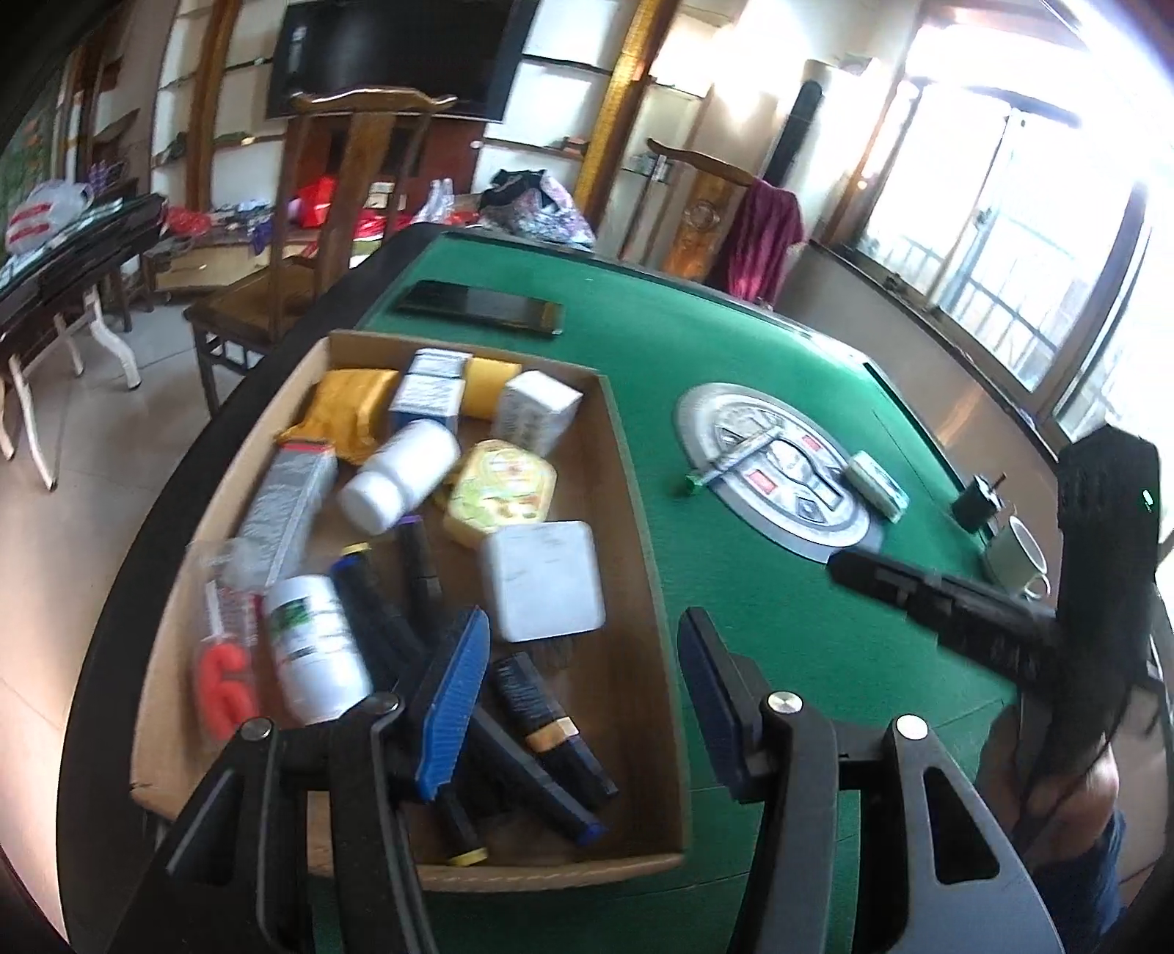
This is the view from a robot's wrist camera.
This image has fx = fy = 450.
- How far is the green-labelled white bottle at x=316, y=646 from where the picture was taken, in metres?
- Roughly 0.133 m.
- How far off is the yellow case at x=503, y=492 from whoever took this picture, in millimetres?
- Roughly 222 mm.
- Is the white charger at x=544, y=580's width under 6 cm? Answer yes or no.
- Yes.
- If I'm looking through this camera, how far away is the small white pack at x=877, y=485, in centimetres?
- Roughly 36.6 cm.
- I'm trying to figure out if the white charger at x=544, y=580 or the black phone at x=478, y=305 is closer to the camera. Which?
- The white charger.
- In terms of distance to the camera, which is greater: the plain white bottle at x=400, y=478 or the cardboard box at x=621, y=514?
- The cardboard box.
